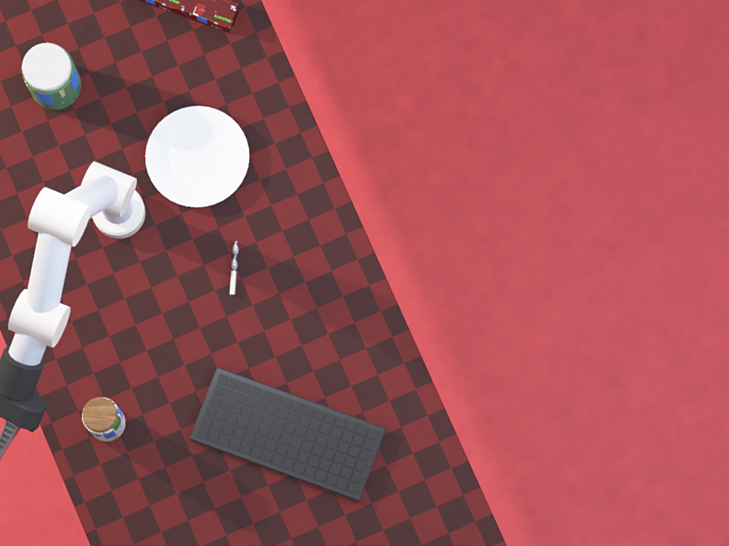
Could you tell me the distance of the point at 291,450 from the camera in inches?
156.61

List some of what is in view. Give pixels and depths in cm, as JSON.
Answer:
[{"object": "plate", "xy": [197, 156], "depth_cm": 408.2}]

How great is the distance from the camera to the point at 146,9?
4.13m

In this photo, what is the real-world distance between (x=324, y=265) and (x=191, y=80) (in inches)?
15.57

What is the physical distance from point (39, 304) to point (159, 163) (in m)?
0.52

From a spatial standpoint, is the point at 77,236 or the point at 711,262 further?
the point at 711,262

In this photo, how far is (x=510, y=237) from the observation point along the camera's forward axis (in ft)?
15.81

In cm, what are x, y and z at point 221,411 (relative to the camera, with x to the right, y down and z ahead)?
(-23.8, 23.0, 399.0)

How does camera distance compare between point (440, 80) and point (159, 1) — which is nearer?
point (159, 1)

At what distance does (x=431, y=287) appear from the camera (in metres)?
4.80

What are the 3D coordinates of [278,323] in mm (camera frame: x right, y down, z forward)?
(-145, 85, 4034)

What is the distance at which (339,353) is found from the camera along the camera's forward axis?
13.205 ft

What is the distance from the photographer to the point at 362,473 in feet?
13.04

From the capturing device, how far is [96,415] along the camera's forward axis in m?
3.88

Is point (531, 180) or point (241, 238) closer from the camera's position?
point (241, 238)

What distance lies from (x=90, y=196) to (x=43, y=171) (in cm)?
41.0

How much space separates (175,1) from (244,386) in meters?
0.67

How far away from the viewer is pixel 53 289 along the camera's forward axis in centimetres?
362.1
